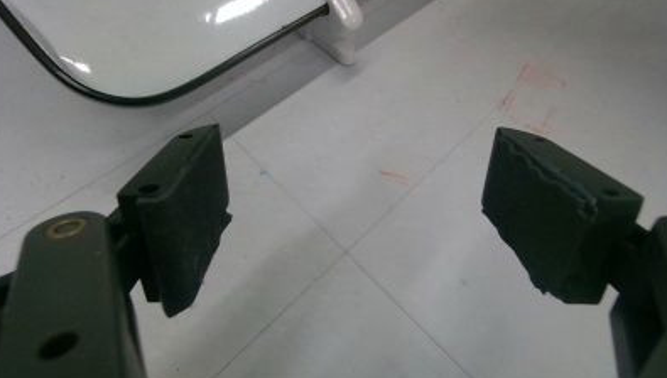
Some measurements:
Going by depth from the camera, is the spot at (83, 5) the nearer one relative to the small white clip near (343, 7)? (Y/N)
Answer: Y
Say whether the spot at (277, 174) is located less than 100 mm from the camera that shot this. (Y/N)
Answer: N
Between the spot at (83, 5) and the small white clip near (343, 7), what's the distance?
Answer: about 101 mm
How far into the scene is the spot at (304, 17), counting from the camera?
Answer: about 161 mm
Report the depth value at the spot at (208, 49).
Answer: about 142 mm
The spot at (189, 98) — depth?
Answer: about 175 mm
what depth is the spot at (368, 5) at
Answer: about 217 mm
Range to the spot at (355, 196)?
Answer: about 157 mm
